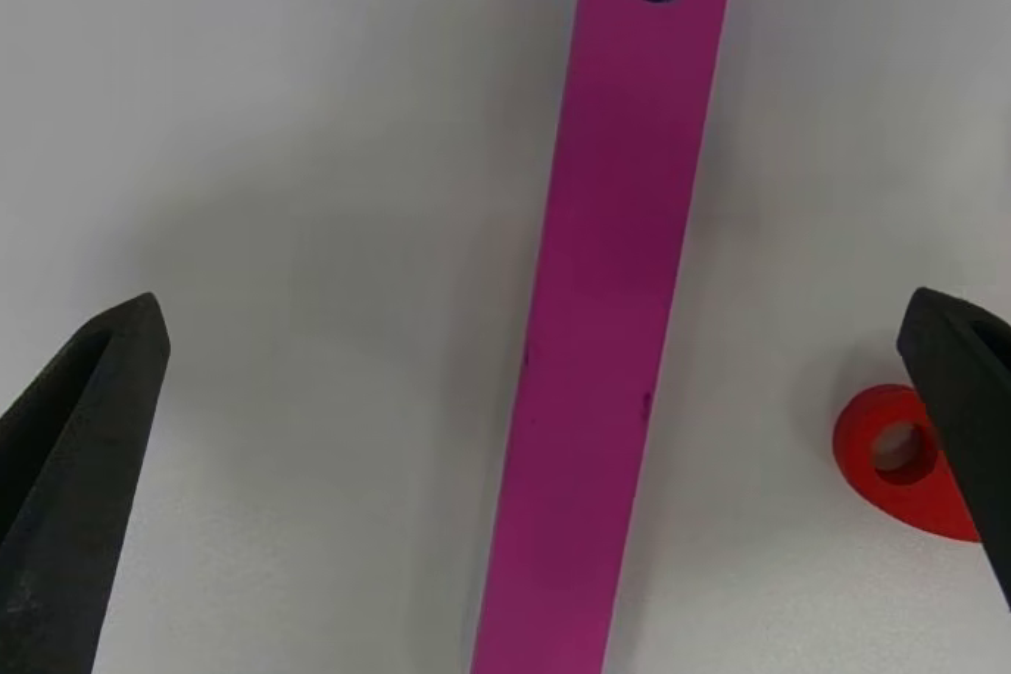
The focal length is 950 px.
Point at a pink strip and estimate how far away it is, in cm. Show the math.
Location: (645, 46)
Edges: (528, 326), (662, 347)
Size in the image = √((662 − 528)² + (347 − 326)²) = 136 px
True size ≈ 2.0 cm
Distance = focal length × true size ÷ size in the image = 950 × 2.0 ÷ 136 = 14.0 cm
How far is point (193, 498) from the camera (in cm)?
15.8
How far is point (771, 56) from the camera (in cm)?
14.3
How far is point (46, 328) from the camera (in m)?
0.15
